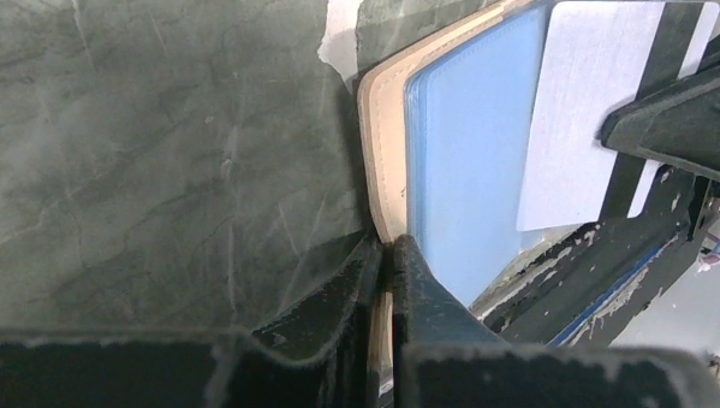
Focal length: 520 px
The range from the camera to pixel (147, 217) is 10.8 centimetres.
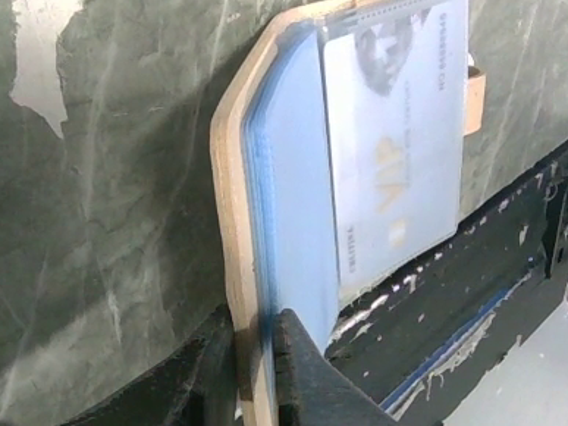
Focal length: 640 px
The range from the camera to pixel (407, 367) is 29.5 centimetres.
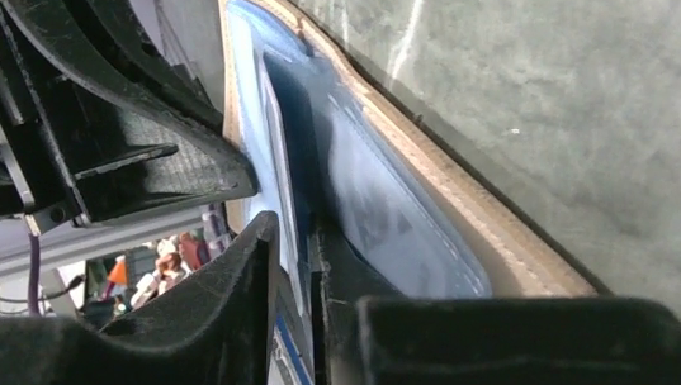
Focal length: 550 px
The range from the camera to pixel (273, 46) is 14.7 centimetres.
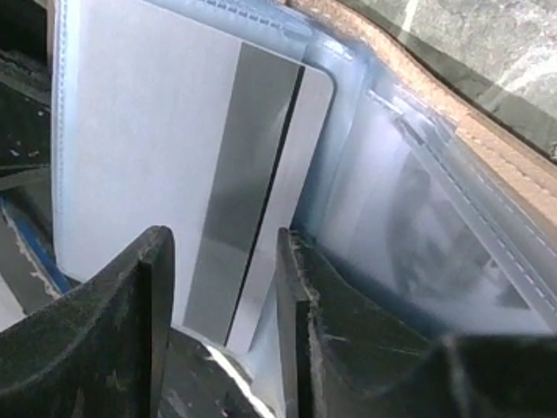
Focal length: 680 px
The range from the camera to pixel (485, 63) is 10.5 centimetres.
